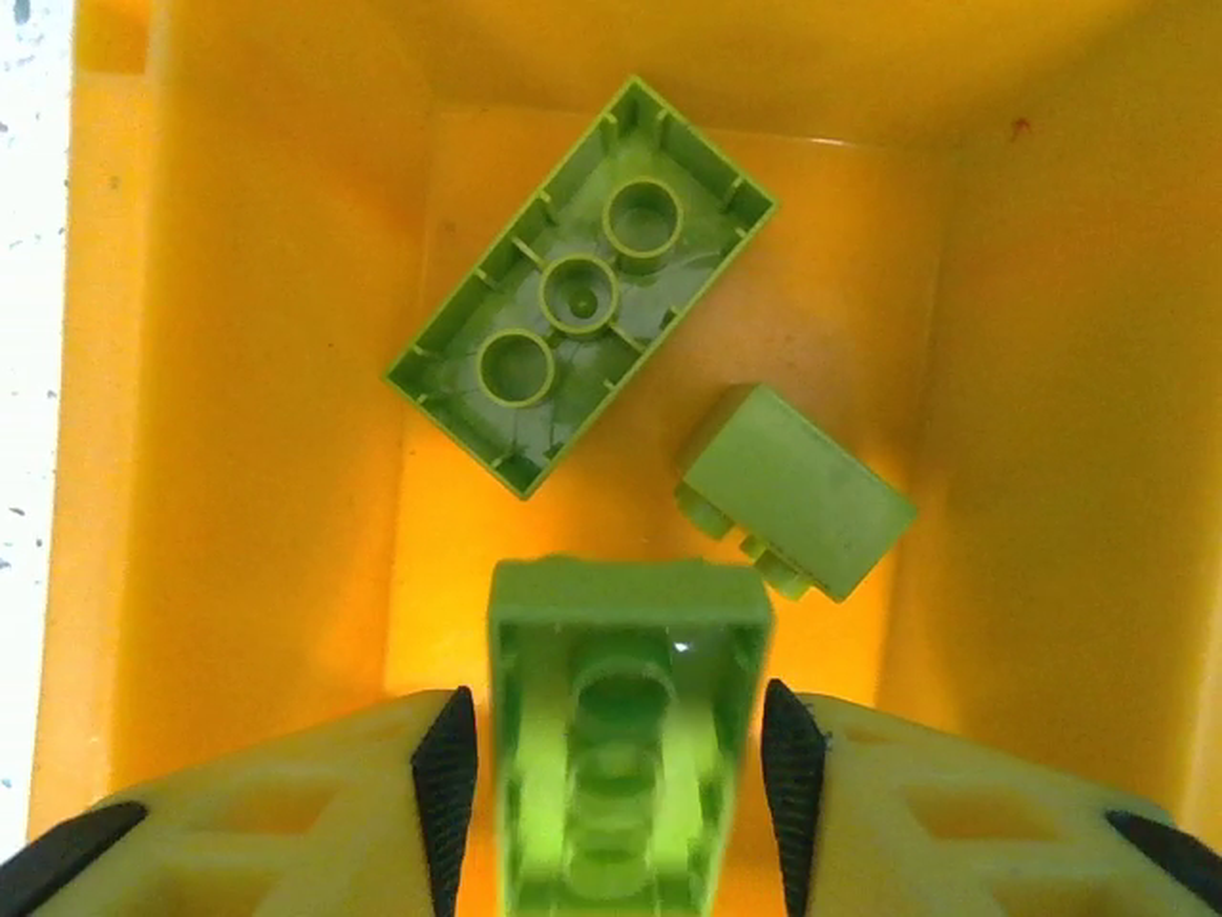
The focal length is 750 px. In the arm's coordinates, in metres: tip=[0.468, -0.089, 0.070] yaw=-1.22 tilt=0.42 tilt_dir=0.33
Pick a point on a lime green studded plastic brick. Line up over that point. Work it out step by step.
Lime green studded plastic brick: pixel (592, 276)
Going straight down, the gripper lands at: (621, 730)
Gap right in the image ≈ -0.005 m
Gap up in the image ≈ 0.062 m
Image right, in the arm's axes = (cos(yaw), sin(yaw)) = (cos(-1.22), sin(-1.22)) = (0.344, -0.939)
Image up, in the arm's axes = (-sin(yaw), cos(yaw)) = (0.939, 0.344)
Move = gap right × image right + gap up × image up = -0.005 × (0.344, -0.939) + 0.062 × (0.939, 0.344) = (0.056, 0.026) m
Goal = tip + move = (0.468, -0.089) + (0.056, 0.026) = (0.524, -0.063) m
Length of the move = √(0.056² + 0.026²) = 0.062 m
Lined up before moving (within 0.02 m)? 0.062 ≥ 0.02, so no
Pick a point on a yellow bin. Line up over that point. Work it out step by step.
Yellow bin: pixel (978, 287)
Going straight down, the gripper lands at: (621, 730)
Gap right in the image ≈ 0.058 m
Gap up in the image ≈ 0.061 m
Image right, in the arm's axes = (cos(yaw), sin(yaw)) = (cos(-1.22), sin(-1.22)) = (0.344, -0.939)
Image up, in the arm's axes = (-sin(yaw), cos(yaw)) = (0.939, 0.344)
Move = gap right × image right + gap up × image up = 0.058 × (0.344, -0.939) + 0.061 × (0.939, 0.344) = (0.077, -0.033) m
Goal = tip + move = (0.468, -0.089) + (0.077, -0.033) = (0.545, -0.122) m
Length of the move = √(0.077² + (-0.033)²) = 0.084 m
Lined up before moving (within 0.02 m)? 0.084 ≥ 0.02, so no
